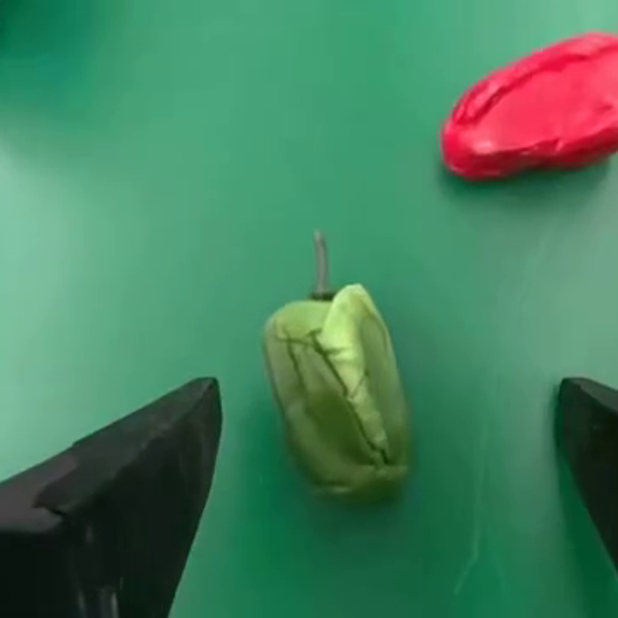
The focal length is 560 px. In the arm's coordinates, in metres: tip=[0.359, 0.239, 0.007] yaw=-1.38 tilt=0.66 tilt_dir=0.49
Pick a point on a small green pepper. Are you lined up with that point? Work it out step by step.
Small green pepper: at (339, 390)
Going straight down, the gripper lands at: (394, 404)
Offset right in the picture ~ -0.009 m
Offset up in the picture ~ 0.002 m
Picture right, in the arm's axes = (cos(yaw), sin(yaw)) = (cos(-1.38), sin(-1.38)) = (0.190, -0.982)
Picture up, in the arm's axes = (-sin(yaw), cos(yaw)) = (0.982, 0.190)
Move = offset right * picture right + offset up * picture up = -0.009 * (0.190, -0.982) + 0.002 * (0.982, 0.190) = (0.000, 0.009) m
Goal = tip + move = (0.359, 0.239) + (0.000, 0.009) = (0.359, 0.248) m
Length of the move = sqrt(0.000**2 + 0.009**2) = 0.009 m
Lined up (within 0.02 m)? 0.009 < 0.02, so yes
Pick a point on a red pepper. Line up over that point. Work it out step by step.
Red pepper: at (551, 105)
Going straight down, the gripper lands at: (394, 404)
Offset right in the picture ~ 0.033 m
Offset up in the picture ~ 0.057 m
Picture right, in the arm's axes = (cos(yaw), sin(yaw)) = (cos(-1.38), sin(-1.38)) = (0.190, -0.982)
Picture up, in the arm's axes = (-sin(yaw), cos(yaw)) = (0.982, 0.190)
Move = offset right * picture right + offset up * picture up = 0.033 * (0.190, -0.982) + 0.057 * (0.982, 0.190) = (0.062, -0.022) m
Goal = tip + move = (0.359, 0.239) + (0.062, -0.022) = (0.421, 0.217) m
Length of the move = sqrt(0.062**2 + (-0.022)**2) = 0.066 m
Lined up already (within 0.02 m)? 0.066 >= 0.02, so no
